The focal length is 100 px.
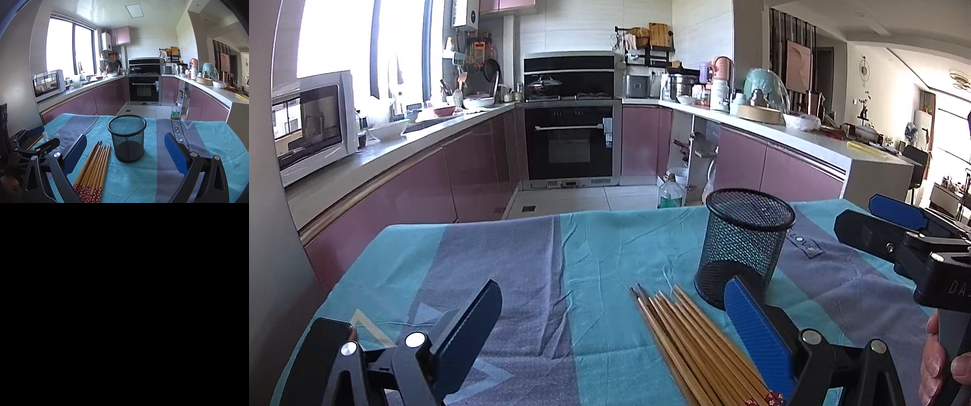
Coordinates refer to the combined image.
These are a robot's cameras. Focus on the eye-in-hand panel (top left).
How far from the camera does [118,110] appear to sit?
2070 mm

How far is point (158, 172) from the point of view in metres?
0.175

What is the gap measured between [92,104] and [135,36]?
2.497 metres

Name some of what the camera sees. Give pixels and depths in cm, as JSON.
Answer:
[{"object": "microwave", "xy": [48, 85], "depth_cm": 66.9}, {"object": "chopsticks", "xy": [95, 165], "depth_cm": 20.4}, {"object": "oven", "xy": [144, 89], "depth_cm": 233.5}, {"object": "plastic bottle", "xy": [175, 111], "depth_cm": 156.8}, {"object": "cup", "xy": [127, 137], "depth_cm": 18.3}]

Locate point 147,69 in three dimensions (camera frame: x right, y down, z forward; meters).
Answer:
(0.637, -1.082, 2.471)

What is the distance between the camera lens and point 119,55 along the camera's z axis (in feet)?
8.653

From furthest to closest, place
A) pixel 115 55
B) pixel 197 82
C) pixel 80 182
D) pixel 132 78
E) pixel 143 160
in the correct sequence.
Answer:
pixel 115 55
pixel 132 78
pixel 197 82
pixel 143 160
pixel 80 182

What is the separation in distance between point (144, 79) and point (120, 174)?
89.45 inches

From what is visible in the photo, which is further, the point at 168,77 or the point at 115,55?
the point at 115,55

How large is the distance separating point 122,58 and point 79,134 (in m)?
2.799

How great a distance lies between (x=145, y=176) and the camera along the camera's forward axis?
17.2 centimetres

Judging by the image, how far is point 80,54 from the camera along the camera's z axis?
5.418ft

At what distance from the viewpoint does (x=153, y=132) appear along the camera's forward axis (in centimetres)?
32.2

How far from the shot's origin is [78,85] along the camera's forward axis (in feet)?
3.619

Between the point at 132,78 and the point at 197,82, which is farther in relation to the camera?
the point at 132,78

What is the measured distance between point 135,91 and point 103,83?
1.188 m

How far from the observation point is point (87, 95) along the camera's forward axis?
40.76 inches

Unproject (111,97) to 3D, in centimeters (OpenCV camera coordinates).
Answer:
(-24.3, -19.5, 168.2)
